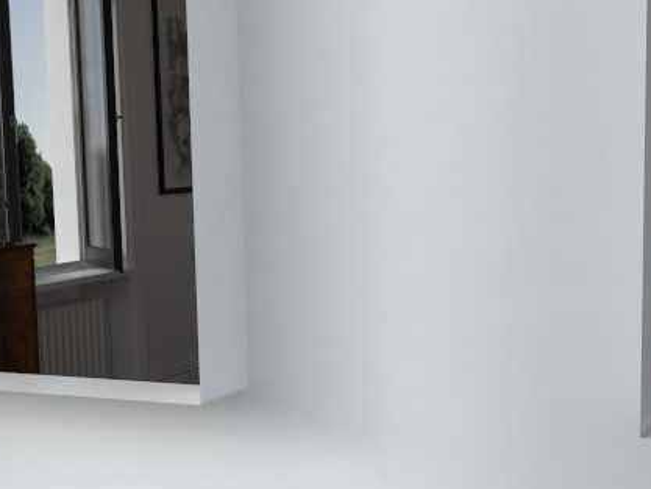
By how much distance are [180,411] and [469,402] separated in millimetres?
985

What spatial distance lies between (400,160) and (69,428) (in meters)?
1.51

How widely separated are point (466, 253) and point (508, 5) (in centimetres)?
69

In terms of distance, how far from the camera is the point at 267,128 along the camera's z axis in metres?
4.24

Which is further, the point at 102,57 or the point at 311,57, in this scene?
the point at 102,57

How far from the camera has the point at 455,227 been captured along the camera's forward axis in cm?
401

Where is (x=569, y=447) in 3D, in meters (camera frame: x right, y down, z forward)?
(0.68, 0.57, 3.92)

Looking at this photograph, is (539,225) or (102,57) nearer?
(539,225)

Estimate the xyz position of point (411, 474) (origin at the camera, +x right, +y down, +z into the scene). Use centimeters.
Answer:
(26, 68, 413)

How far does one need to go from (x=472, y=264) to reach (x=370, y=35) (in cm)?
72

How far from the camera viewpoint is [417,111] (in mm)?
4036

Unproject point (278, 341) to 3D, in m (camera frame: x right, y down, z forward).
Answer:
(-0.14, 0.30, 4.28)

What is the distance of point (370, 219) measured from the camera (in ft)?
13.5

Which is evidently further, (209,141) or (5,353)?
(5,353)

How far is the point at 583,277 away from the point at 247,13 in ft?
4.20

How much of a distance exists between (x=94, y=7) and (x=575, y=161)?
186 inches

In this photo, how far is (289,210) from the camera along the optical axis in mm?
4235

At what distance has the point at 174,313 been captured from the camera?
899cm

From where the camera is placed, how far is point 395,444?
4.14m

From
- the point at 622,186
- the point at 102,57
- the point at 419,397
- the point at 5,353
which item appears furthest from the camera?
the point at 102,57

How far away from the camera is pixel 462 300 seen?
402 cm

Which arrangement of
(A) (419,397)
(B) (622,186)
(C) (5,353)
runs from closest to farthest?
(B) (622,186)
(A) (419,397)
(C) (5,353)

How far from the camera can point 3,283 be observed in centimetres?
631
